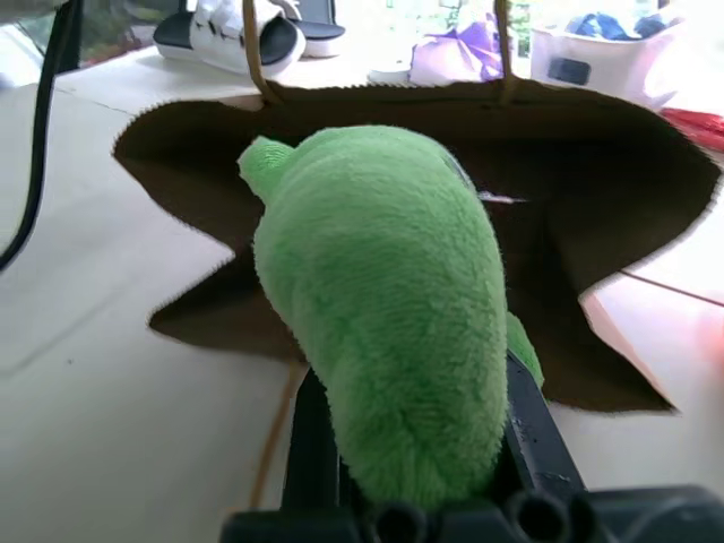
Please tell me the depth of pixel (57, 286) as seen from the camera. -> 27.7 cm
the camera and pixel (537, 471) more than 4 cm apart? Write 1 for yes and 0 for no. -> 1
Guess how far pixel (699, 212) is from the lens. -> 11.3 cm
